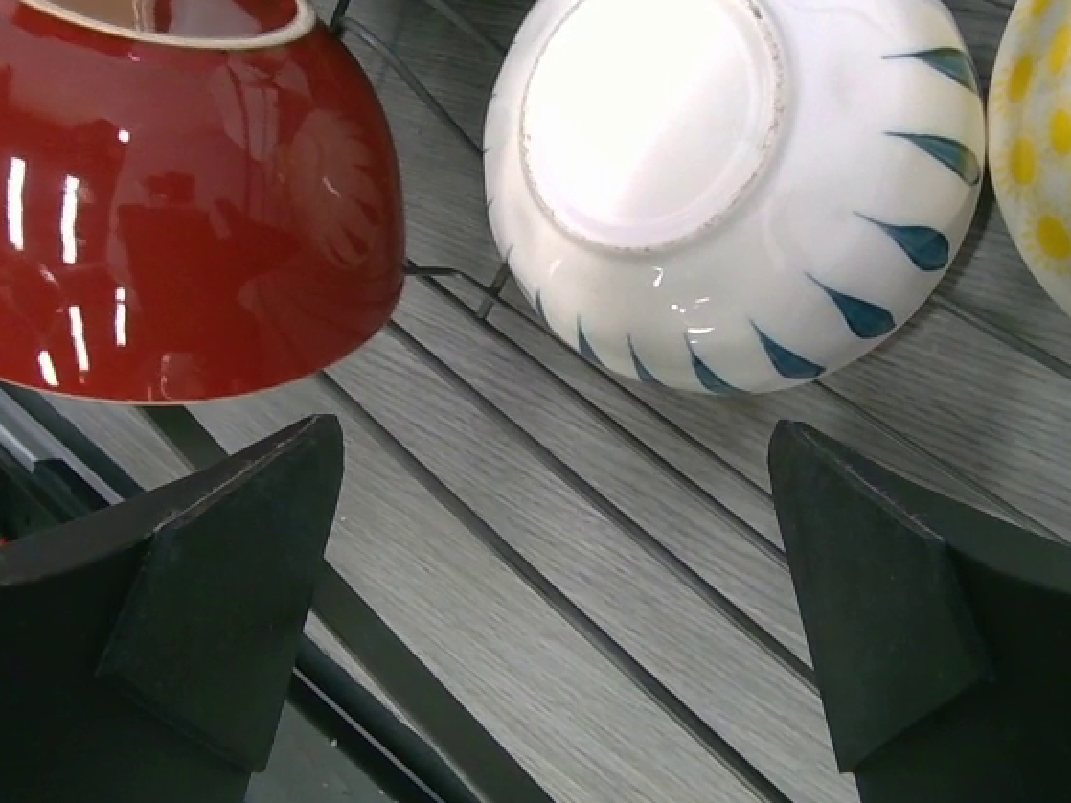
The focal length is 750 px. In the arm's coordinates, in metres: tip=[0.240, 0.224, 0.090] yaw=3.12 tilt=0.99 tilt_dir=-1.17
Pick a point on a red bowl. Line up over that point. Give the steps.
Red bowl: pixel (175, 209)
Where the gripper would land: (700, 410)
Error right in the image ≈ -0.055 m
Error up in the image ≈ 0.044 m
Image right, in the arm's axes = (cos(yaw), sin(yaw)) = (cos(3.12), sin(3.12)) = (-1.000, 0.022)
Image up, in the arm's axes = (-sin(yaw), cos(yaw)) = (-0.022, -1.000)
Move = error right · image right + error up · image up = -0.055 · (-1.000, 0.022) + 0.044 · (-0.022, -1.000) = (0.054, -0.045) m
New position = tip + move = (0.240, 0.224) + (0.054, -0.045) = (0.294, 0.179) m
Length of the move = √(0.054² + (-0.045)²) = 0.070 m
Lined up to begin with (within 0.02 m)? 0.070 ≥ 0.02, so no
